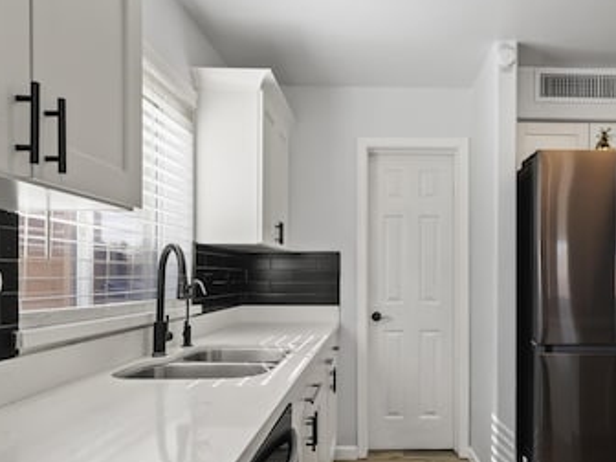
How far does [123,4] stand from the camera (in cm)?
159

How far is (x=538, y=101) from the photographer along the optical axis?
374 cm

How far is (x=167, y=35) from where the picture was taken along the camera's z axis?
9.49 feet

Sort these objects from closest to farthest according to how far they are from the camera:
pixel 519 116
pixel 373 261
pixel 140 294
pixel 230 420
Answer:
pixel 230 420
pixel 140 294
pixel 519 116
pixel 373 261

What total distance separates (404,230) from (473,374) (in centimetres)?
109

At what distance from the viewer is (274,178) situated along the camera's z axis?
358 cm

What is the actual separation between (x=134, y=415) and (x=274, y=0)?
86.2 inches

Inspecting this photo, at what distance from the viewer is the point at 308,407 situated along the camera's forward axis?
2347mm

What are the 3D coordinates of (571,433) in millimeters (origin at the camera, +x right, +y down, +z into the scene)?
(1297, 999, 3017)

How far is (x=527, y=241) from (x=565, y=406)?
876 mm

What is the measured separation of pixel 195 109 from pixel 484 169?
1.69 metres

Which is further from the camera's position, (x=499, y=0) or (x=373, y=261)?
(x=373, y=261)

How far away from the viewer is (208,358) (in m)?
2.70

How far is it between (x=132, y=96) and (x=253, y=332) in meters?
2.09

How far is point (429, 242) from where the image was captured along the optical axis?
4443 millimetres

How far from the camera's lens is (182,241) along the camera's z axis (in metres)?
3.13

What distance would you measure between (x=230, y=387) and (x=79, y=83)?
838 mm

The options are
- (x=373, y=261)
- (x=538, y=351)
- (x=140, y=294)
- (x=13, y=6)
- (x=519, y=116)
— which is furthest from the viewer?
(x=373, y=261)

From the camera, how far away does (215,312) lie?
3.56 m

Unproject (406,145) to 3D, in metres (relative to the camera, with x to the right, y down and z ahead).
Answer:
(0.66, -0.56, 4.33)

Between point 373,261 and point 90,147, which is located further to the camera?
point 373,261

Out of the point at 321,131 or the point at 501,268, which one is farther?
the point at 321,131

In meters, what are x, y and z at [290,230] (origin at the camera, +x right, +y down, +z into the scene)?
(-0.10, 0.00, 4.31)
